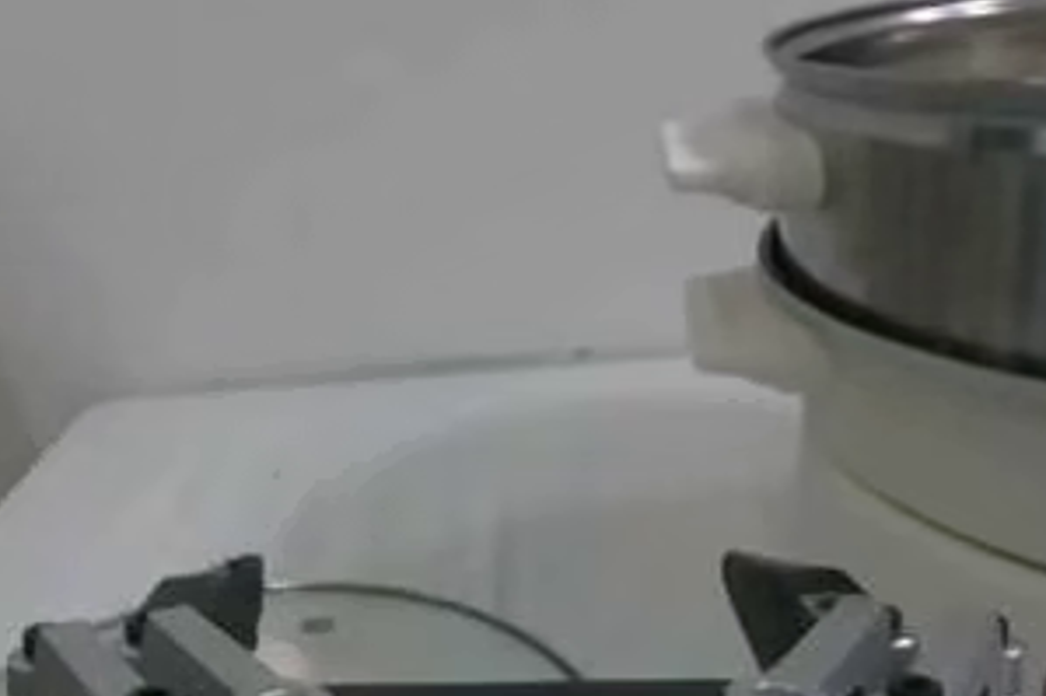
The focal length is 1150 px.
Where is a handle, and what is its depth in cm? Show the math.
Location: (743, 159)
Edges: (662, 155), (820, 155)
Size in pixels = 820 − 662 = 158 px
Physical size ≈ 4.8 cm
Distance = focal length × physical size / size in pixels = 1150 × 4.8 / 158 = 34.9 cm
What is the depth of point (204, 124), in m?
0.707
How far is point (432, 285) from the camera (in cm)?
72.8
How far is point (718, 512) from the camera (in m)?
0.535
